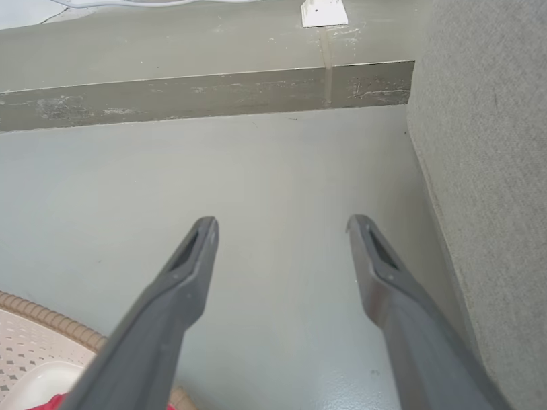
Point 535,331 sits 6.1 inches from the camera.
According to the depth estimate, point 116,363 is 2.4 inches from the camera.
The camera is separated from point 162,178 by 18.1 inches.
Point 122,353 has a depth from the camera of 2.5 inches.
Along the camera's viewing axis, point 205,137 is 19.7 inches out.
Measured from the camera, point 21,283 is 15.2 inches away.
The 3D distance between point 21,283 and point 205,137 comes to 11.9 inches.
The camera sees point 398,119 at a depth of 19.1 inches.
